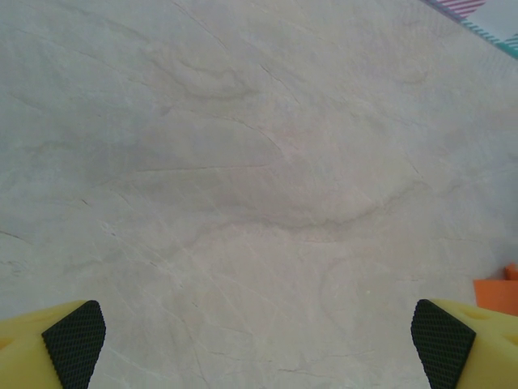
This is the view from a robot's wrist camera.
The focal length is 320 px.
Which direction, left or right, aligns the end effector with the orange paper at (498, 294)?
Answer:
right
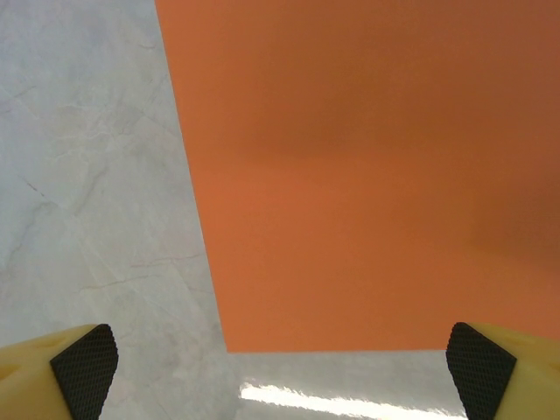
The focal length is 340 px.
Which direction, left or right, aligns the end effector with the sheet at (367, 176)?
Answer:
right
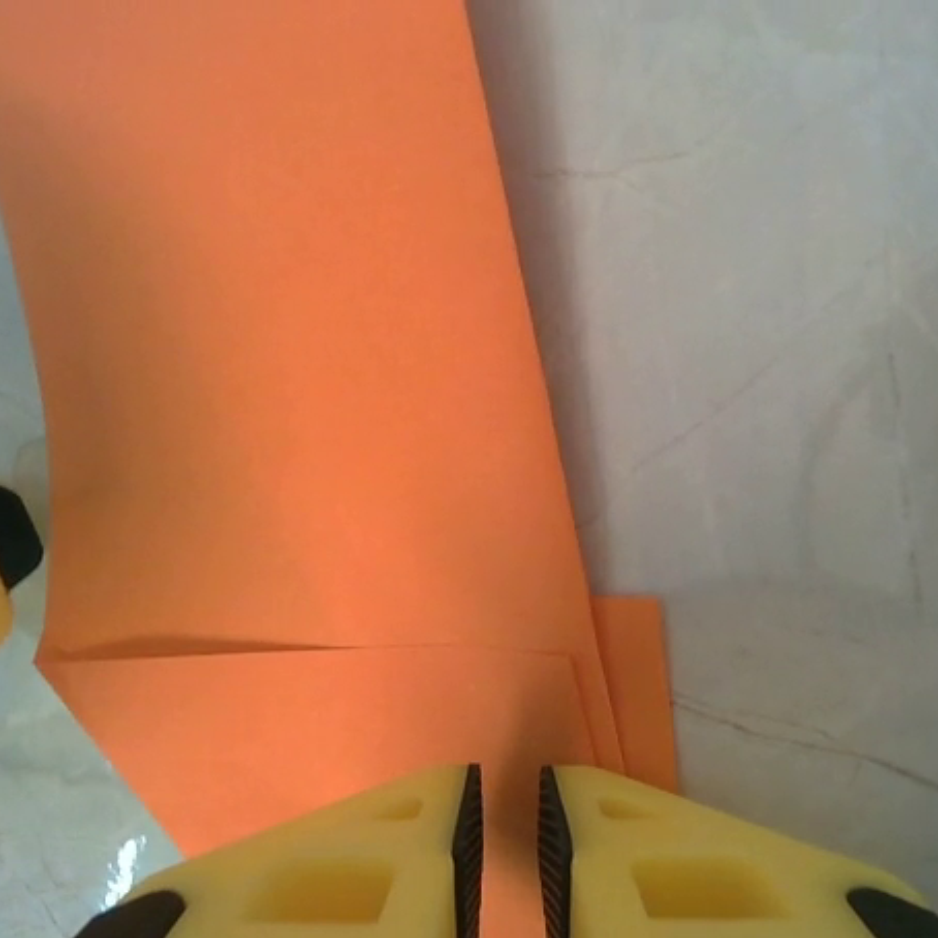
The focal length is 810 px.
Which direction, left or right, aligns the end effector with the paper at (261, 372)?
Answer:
left
